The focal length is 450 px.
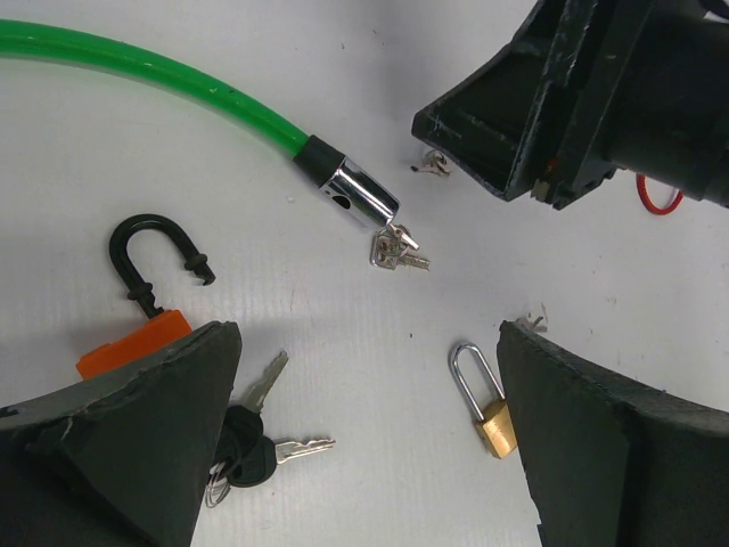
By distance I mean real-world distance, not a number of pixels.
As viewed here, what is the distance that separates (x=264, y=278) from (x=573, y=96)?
15.5cm

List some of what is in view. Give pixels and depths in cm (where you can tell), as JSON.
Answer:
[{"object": "green cable lock", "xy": [148, 68]}, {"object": "key", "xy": [431, 166], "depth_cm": 27.5}, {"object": "orange padlock", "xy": [137, 336], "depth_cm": 17.1}, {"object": "brass padlock", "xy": [490, 413], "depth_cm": 27.6}]

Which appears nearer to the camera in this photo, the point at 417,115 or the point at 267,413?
the point at 267,413

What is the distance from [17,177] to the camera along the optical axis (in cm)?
17.0

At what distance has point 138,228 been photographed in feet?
0.61

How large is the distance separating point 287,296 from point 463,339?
4.62 inches

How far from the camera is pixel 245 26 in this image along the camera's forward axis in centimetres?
22.3

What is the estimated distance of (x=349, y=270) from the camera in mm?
241

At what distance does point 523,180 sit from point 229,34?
159mm

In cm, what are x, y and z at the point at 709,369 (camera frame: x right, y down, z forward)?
(34.0, 9.1, 43.6)

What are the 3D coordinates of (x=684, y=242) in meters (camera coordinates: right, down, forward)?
(0.313, -0.035, 0.433)

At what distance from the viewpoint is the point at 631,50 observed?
147 millimetres

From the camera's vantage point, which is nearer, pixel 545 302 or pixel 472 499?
pixel 472 499

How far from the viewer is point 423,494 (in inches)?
9.94

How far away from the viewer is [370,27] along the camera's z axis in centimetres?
26.3

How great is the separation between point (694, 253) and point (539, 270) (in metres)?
0.24

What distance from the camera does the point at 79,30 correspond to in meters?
0.19

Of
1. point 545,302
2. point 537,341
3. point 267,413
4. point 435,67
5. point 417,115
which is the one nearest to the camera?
point 537,341
